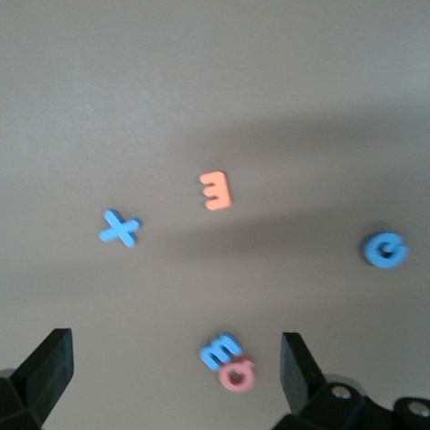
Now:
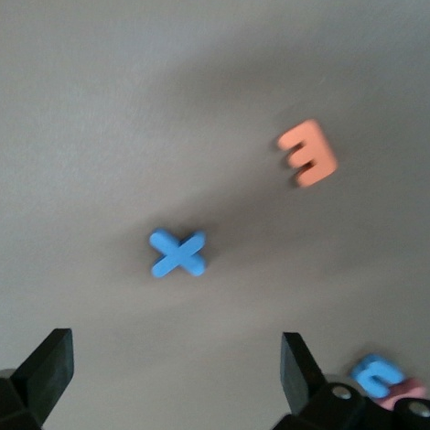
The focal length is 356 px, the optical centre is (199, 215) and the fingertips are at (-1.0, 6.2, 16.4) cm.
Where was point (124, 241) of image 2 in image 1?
[87, 210]
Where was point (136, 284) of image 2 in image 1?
[86, 241]
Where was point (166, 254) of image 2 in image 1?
[112, 226]
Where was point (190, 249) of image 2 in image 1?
[128, 228]
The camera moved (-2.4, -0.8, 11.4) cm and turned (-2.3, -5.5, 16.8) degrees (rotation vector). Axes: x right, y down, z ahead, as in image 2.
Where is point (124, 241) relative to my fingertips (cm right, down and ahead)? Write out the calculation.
Same point in image 1: (87, 210)
Lens distortion: small
Without the rotation = (87, 210) rotated by (2.3, 5.5, -16.8) degrees = (124, 223)
Shift in y = 223 - 241 = -18 px
Pixels from centre = 223 - 215 = 8 px
Depth = (focal length * move down - pixels from centre * move ahead) / shift = (356 * (-0.8) - 8 * 11.4) / (-18) = (-284.8 - 91.2) / (-18) = -376 / (-18) = 20.9 cm
Right of the camera = (x - centre x) * depth / focal length = (124 - 199) * 20.9 / 356 = -4.4 cm
Down from the camera = (y - centre y) * depth / focal length = (241 - 215) * 20.9 / 356 = 1.5 cm
From the fingertips = (right, down, depth) - fingertips = (-4.4, 1.5, 20.9) - (-1.0, 6.2, 16.4) = (-3.4, -4.7, 4.5) cm
Between the fingers? no
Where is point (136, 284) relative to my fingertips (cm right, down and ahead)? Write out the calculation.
Same point in image 1: (86, 241)
Lens distortion: small
Without the rotation = (86, 241) rotated by (2.3, 5.5, -16.8) degrees = (132, 252)
Shift in y = 252 - 284 = -32 px
Pixels from centre = 252 - 215 = 37 px
Depth = (focal length * move down - pixels from centre * move ahead) / shift = (356 * (-0.8) - 37 * 11.4) / (-32) = (-284.8 - 421.8) / (-32) = -706.6 / (-32) = 22.1 cm
Right of the camera = (x - centre x) * depth / focal length = (136 - 199) * 22.1 / 356 = -3.9 cm
Down from the camera = (y - centre y) * depth / focal length = (284 - 215) * 22.1 / 356 = 4.3 cm
From the fingertips = (right, down, depth) - fingertips = (-3.9, 4.3, 22.1) - (-1.0, 6.2, 16.4) = (-2.9, -1.9, 5.7) cm
Between the fingers? no
